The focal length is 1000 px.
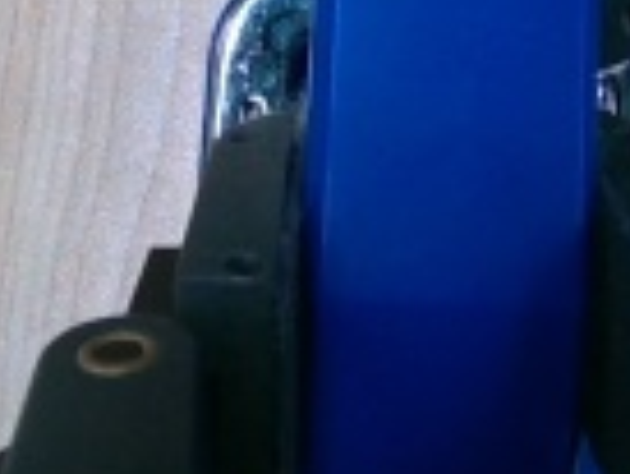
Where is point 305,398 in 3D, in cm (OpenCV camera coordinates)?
(-0.1, 1.1, 7.4)

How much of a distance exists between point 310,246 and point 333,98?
11 millimetres

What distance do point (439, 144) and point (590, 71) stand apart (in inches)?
0.50

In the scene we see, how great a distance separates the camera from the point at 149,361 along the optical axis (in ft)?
0.215

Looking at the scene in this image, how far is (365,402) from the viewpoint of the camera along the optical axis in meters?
0.073

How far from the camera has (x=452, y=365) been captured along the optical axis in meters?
0.073

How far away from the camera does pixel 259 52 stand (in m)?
0.111

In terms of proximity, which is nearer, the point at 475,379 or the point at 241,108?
the point at 475,379

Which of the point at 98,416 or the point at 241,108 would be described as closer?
the point at 98,416

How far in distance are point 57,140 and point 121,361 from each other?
0.078 meters

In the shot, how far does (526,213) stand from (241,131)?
1.14 inches

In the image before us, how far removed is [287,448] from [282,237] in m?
0.015

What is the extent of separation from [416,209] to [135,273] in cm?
7.3

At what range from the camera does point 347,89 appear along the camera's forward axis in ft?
0.240

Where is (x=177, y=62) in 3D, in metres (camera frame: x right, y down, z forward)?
(-0.019, -0.025, 0.139)

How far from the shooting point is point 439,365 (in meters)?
0.073

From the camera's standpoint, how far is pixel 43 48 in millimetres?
140

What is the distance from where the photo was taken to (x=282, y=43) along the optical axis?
0.111 m

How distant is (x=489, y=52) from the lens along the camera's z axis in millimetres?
73

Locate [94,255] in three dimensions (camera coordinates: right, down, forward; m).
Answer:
(-0.030, 0.002, 0.138)
